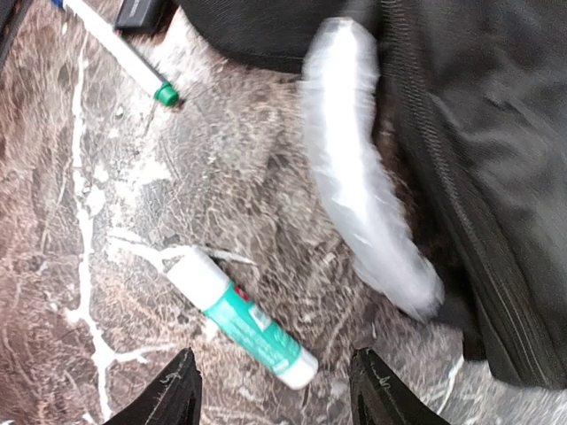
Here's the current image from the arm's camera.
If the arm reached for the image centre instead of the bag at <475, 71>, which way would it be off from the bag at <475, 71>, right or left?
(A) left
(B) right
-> (A) left
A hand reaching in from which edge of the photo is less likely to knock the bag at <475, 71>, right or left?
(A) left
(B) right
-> (A) left
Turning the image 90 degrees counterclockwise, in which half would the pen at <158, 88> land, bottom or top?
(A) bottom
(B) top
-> (A) bottom
